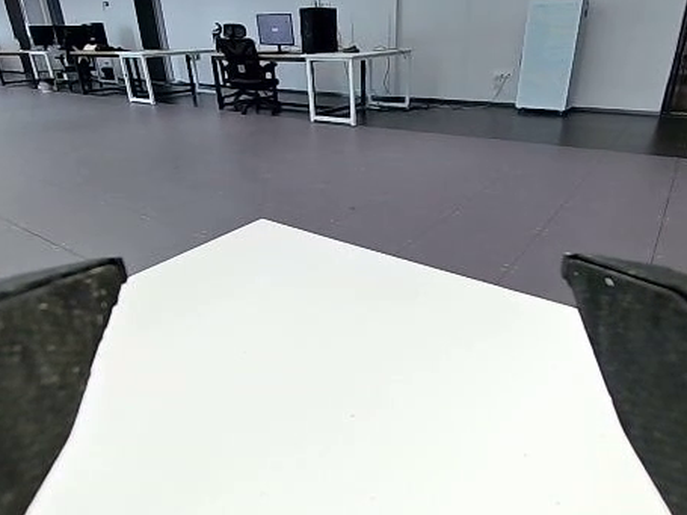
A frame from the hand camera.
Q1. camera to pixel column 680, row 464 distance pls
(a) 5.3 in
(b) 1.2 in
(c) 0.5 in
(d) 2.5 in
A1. d

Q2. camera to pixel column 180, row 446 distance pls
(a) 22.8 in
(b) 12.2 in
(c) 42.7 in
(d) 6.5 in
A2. b

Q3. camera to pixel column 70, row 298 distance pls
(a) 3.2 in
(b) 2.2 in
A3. a

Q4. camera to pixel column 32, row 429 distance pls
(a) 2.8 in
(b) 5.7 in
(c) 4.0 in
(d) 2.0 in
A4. a

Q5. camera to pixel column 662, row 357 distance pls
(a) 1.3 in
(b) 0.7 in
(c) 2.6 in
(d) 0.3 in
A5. c

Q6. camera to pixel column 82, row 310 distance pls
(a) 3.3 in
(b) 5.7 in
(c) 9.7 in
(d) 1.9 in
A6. a

